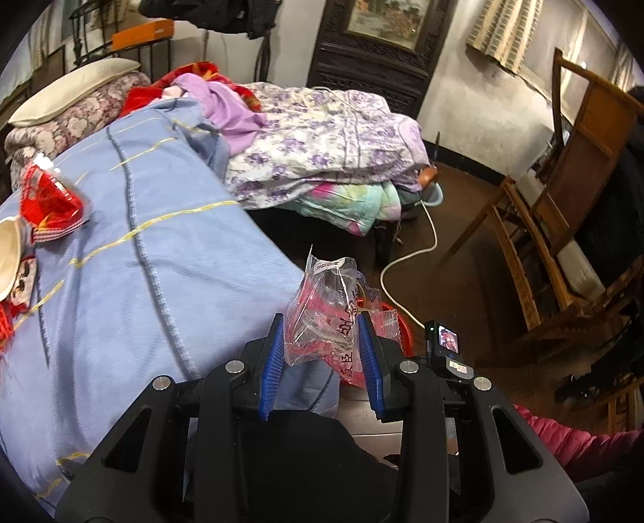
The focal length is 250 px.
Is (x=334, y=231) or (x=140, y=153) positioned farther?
(x=334, y=231)

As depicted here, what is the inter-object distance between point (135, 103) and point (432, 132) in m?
1.680

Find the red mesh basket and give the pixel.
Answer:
(397, 322)

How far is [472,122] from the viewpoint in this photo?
126.1cm

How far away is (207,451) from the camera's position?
4.1 centimetres

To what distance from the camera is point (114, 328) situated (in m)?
0.126

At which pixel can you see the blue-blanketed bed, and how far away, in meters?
(141, 282), 0.153 meters

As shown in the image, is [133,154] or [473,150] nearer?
[133,154]

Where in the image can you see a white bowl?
[8,250]

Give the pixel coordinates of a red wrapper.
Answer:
[48,201]

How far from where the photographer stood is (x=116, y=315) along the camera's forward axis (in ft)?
0.434

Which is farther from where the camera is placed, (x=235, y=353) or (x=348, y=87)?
(x=348, y=87)

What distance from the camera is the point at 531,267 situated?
1.968 ft

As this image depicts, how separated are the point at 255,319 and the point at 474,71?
68.35 inches

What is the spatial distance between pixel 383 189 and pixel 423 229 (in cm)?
53.3

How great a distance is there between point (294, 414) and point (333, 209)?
1.626 feet

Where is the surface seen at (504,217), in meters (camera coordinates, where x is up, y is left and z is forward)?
(0.144, -0.658, 0.716)

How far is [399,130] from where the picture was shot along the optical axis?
53.4 centimetres

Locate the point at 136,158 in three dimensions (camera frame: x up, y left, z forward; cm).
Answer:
(12.9, 24.2, 23.6)

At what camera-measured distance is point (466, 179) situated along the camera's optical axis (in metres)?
1.516

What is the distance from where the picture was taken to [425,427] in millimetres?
48
